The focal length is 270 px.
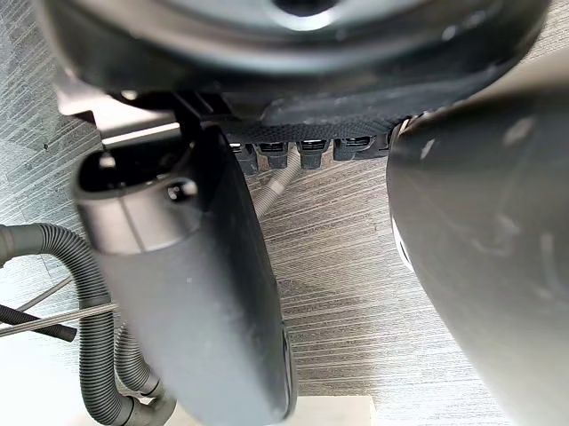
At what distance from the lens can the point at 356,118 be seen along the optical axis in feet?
0.21

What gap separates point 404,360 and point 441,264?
2.326 feet

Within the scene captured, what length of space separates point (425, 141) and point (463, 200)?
2.7 cm

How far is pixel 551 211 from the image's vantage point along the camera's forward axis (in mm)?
66

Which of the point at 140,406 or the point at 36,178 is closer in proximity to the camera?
the point at 140,406

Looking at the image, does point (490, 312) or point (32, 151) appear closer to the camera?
point (490, 312)

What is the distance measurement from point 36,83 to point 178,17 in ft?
3.79

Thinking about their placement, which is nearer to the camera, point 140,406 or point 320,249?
point 140,406

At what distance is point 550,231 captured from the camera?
0.07 m

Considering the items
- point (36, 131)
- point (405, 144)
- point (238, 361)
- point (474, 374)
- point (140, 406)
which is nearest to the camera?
point (238, 361)

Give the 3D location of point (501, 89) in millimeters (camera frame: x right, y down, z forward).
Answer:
(63, -39, 80)

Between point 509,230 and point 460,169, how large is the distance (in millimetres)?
22

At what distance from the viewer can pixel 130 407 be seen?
0.47 m

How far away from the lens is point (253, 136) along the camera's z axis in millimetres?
85

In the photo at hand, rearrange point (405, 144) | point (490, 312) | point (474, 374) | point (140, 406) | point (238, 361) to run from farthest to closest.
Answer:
point (474, 374) > point (140, 406) > point (405, 144) > point (490, 312) > point (238, 361)

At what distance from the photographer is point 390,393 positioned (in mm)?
701

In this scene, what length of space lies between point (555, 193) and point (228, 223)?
0.255 ft

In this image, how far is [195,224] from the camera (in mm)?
49

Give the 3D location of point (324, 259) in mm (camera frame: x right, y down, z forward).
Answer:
(88, 107, 681)

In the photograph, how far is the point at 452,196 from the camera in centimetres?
8.7

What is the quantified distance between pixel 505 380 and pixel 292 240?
61.2cm

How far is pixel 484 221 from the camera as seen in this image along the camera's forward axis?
0.260ft

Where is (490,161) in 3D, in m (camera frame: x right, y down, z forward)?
(0.057, -0.016, 0.077)
